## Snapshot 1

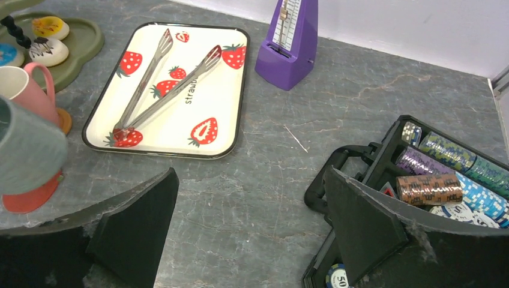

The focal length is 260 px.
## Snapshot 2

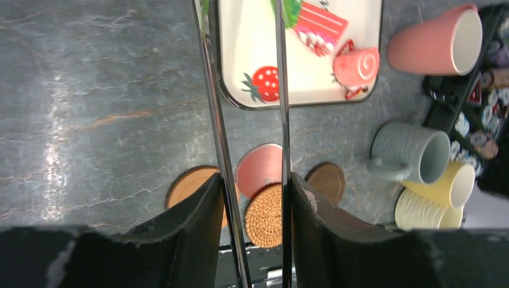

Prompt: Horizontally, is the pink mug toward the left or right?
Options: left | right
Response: right

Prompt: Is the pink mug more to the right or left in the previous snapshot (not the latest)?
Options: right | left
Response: left

